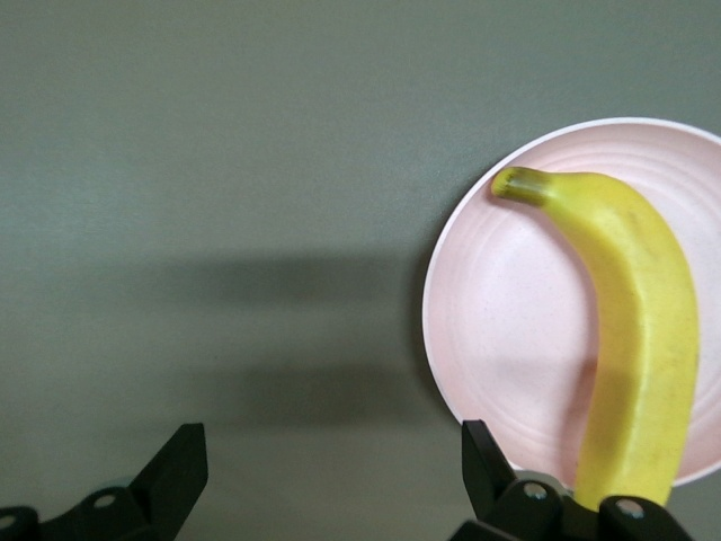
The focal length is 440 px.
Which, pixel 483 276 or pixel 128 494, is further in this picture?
pixel 483 276

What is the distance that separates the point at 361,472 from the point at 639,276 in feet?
0.621

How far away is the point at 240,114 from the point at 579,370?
0.800 feet

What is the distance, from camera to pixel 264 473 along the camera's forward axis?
27.1 centimetres

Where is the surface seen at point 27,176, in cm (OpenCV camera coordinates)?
(-20.6, -5.9, 26.5)

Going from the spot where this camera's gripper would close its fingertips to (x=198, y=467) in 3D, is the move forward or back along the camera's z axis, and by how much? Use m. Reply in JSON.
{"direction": "back", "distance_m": 0.021}

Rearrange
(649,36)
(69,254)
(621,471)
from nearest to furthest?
(621,471) → (649,36) → (69,254)

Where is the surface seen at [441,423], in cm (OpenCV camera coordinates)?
(4.7, 9.0, 26.0)

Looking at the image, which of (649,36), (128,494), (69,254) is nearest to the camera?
(128,494)

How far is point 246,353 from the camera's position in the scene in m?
0.265

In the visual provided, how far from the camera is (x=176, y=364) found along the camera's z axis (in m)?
0.269

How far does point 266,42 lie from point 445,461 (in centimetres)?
26.7

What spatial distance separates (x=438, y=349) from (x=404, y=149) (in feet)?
0.372

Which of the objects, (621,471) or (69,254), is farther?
(69,254)

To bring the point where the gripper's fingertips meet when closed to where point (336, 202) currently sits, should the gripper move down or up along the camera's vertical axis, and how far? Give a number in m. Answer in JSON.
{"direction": "up", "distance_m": 0.100}

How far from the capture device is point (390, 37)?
24.2 cm

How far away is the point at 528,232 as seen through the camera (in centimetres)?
24.1

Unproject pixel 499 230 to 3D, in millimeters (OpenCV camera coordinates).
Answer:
(76, -23, 241)

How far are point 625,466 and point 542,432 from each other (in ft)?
0.161

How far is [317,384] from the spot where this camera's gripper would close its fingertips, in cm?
10.2

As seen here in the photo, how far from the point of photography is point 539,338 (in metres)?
0.246

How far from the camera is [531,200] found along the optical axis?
21.6 centimetres

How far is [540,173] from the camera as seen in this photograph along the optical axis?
215mm

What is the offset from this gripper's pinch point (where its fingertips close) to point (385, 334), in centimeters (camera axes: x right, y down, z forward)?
(2.4, -2.3, 9.4)

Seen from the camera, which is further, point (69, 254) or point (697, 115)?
point (69, 254)

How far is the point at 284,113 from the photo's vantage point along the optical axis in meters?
0.250

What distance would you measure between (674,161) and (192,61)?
0.889 ft
